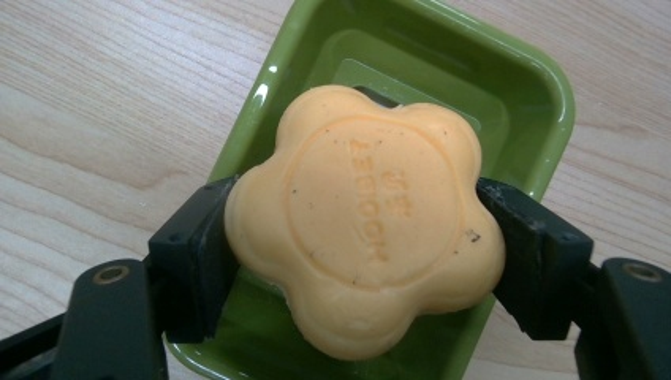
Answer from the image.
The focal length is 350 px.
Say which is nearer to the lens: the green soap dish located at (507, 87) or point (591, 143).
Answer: The green soap dish located at (507, 87)
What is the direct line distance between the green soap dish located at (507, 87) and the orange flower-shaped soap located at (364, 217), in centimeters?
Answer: 8.1 centimetres
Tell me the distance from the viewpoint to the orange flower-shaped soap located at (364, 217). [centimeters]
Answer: 6.6 centimetres
